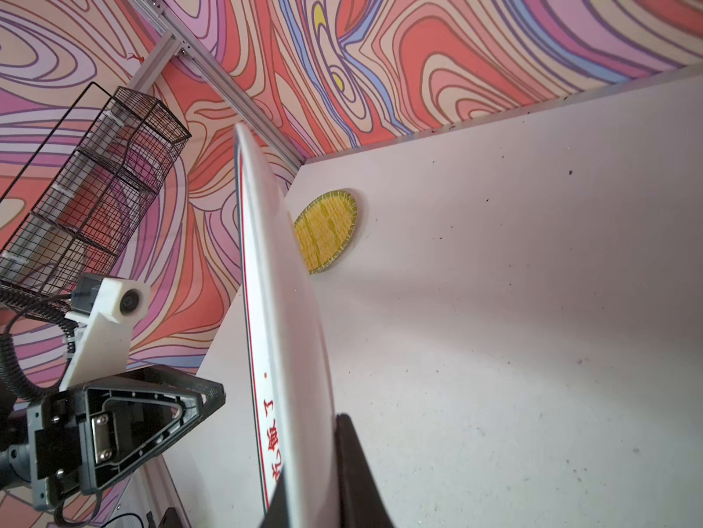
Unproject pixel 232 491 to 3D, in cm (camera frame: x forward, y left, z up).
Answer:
(42.8, 18.0, -31.8)

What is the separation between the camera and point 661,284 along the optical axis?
0.278 metres

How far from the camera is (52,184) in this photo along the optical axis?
0.451m

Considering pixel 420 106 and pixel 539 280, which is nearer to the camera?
pixel 539 280

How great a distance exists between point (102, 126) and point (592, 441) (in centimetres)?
77.4

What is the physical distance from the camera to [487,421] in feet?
0.977

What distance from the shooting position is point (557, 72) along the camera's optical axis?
1.369 feet

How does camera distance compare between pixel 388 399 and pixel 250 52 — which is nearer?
pixel 388 399

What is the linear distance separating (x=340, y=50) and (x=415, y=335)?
1.499 ft

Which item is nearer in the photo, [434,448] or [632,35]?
[434,448]

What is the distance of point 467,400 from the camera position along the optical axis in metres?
0.316

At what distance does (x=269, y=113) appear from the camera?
0.723m

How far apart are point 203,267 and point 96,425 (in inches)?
21.12

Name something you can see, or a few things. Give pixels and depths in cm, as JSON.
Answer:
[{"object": "yellow striped plate", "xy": [326, 229], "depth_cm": 57.4}]

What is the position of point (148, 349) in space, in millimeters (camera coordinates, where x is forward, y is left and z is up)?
(611, 450, -175)

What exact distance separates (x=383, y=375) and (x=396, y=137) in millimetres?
448

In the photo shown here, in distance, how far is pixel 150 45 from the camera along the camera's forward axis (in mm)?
556

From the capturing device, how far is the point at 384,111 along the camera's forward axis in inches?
22.83
